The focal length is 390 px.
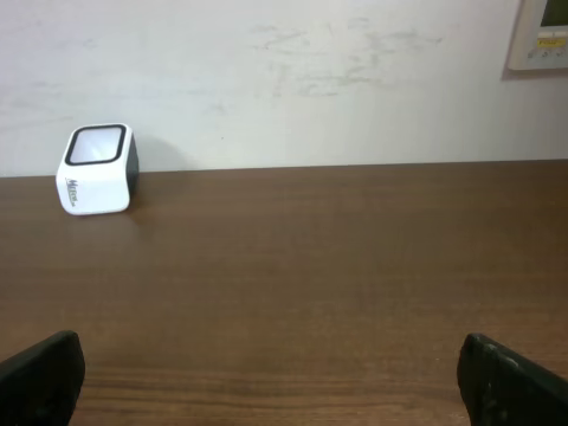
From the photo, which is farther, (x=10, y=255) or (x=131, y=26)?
(x=131, y=26)

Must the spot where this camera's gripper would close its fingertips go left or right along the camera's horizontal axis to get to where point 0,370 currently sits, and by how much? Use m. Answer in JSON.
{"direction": "left", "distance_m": 0.048}

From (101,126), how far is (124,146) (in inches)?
2.61

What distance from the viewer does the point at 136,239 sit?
45.6 cm

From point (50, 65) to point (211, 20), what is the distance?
0.825ft

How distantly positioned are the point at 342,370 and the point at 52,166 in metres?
0.586

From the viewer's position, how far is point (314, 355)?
305 millimetres

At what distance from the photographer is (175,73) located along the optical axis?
56.1 cm

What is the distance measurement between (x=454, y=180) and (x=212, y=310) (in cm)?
41.5

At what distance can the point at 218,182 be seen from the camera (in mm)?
589

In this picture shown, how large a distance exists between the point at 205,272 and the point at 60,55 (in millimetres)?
409

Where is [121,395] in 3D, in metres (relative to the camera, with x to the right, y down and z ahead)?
(-0.119, 0.134, 0.275)

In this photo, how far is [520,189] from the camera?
54.6 centimetres

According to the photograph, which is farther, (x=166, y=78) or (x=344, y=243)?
(x=166, y=78)

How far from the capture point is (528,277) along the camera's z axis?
38.5 cm

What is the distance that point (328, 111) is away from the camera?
594mm

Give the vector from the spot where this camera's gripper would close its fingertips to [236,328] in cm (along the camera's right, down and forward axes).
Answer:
(-3.8, 6.5, 23.6)

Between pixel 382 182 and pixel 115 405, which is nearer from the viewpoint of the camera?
pixel 115 405

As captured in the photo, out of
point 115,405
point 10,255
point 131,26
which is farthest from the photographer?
point 131,26

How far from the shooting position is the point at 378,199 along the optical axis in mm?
531

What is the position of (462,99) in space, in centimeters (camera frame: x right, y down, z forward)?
(26.9, -17.1, 58.8)

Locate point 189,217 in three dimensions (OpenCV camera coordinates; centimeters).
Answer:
(-12.3, 0.5, 49.9)

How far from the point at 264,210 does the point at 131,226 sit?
172 millimetres

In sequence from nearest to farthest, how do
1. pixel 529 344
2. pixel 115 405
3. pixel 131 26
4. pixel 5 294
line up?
pixel 115 405 < pixel 529 344 < pixel 5 294 < pixel 131 26

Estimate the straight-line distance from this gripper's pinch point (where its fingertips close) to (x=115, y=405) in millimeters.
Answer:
233

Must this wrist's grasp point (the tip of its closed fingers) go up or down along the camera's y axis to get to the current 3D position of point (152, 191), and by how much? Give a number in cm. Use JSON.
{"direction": "up", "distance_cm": 6.7}

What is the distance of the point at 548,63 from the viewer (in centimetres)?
55.7
